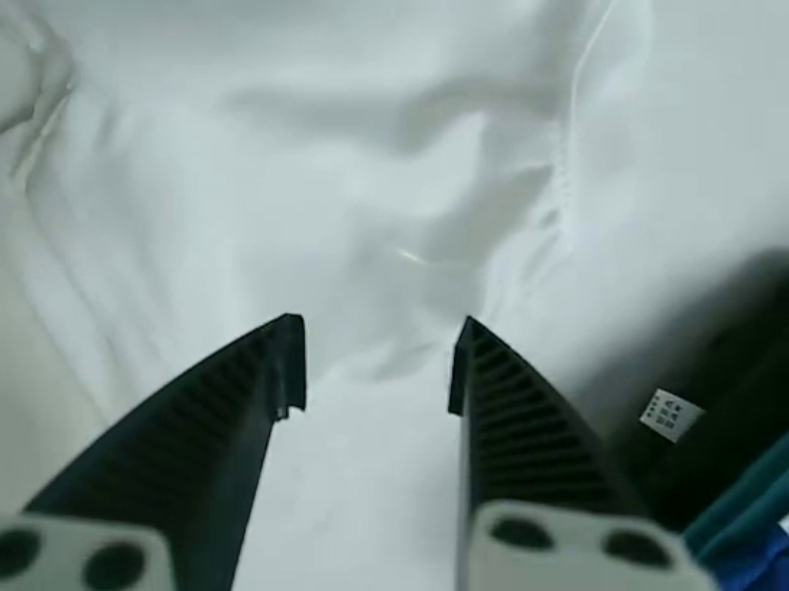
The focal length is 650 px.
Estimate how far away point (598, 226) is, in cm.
22.0
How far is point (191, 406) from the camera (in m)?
0.104
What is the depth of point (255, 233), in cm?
20.1
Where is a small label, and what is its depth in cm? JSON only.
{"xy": [671, 411], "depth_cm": 22.6}
